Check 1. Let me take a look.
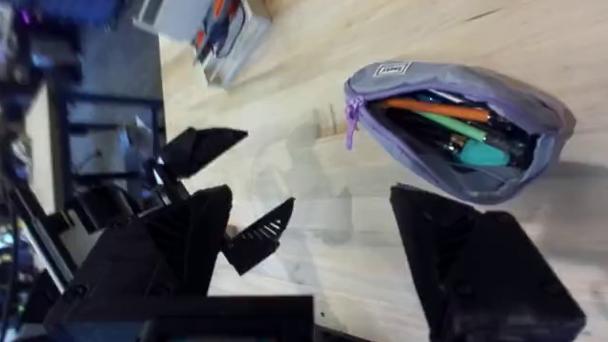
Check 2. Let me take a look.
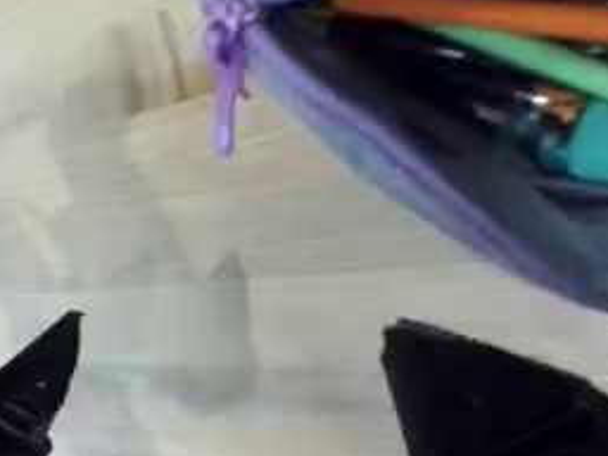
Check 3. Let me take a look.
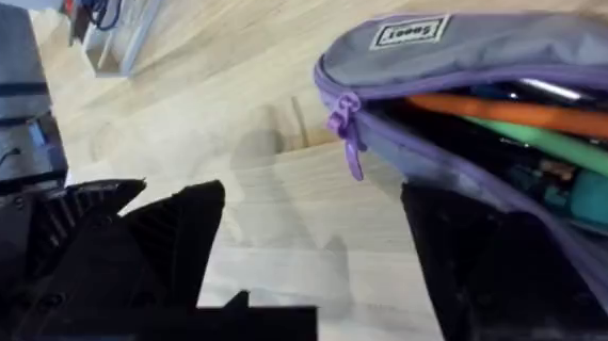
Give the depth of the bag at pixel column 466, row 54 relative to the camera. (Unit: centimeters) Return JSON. {"value_cm": 15.7}
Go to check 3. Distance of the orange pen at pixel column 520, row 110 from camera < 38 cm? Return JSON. {"value": true}
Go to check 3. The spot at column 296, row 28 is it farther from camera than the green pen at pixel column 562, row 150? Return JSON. {"value": true}
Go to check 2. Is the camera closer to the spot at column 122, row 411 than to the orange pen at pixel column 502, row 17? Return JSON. {"value": false}
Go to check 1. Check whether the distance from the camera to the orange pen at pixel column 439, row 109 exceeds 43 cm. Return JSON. {"value": false}
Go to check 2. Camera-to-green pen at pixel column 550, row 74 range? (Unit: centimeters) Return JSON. {"value_cm": 28.3}
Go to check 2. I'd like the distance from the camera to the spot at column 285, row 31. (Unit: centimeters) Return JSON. {"value_cm": 28.3}
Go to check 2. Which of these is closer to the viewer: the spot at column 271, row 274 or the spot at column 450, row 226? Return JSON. {"value": "spot at column 450, row 226"}
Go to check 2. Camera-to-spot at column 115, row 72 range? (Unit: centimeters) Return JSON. {"value_cm": 45.0}
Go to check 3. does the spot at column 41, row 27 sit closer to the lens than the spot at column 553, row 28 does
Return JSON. {"value": false}
